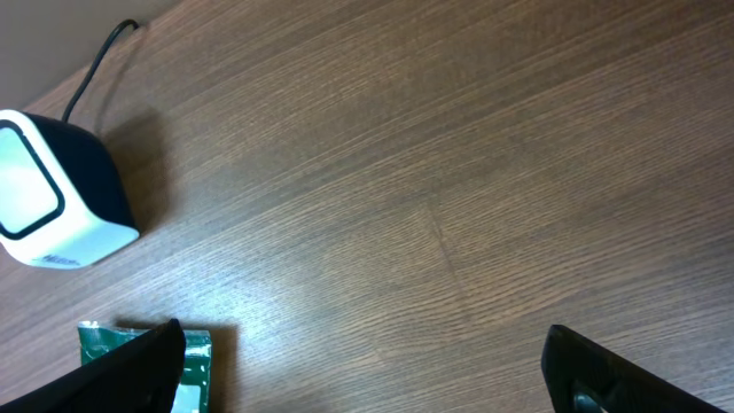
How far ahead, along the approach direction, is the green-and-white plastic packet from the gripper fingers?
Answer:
roughly 17.6 centimetres
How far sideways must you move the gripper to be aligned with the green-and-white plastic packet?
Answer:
left: 23.5 centimetres
